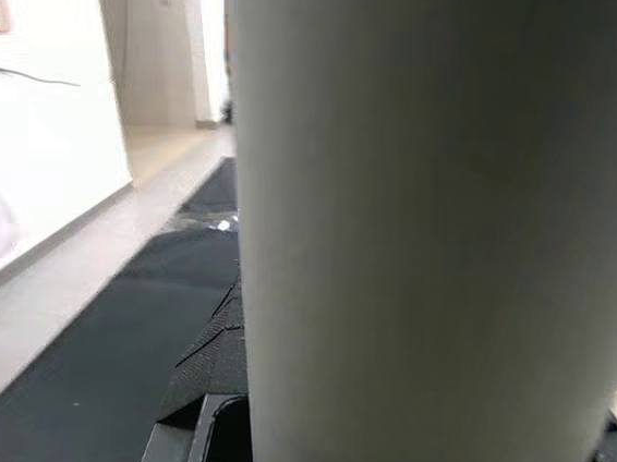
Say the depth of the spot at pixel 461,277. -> 1.8 in
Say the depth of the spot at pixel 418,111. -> 1.5 in
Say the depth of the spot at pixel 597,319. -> 1.9 in
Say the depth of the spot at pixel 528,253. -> 1.7 in
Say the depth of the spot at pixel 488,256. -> 1.7 in
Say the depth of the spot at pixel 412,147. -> 1.6 in
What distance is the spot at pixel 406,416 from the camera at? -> 2.1 in
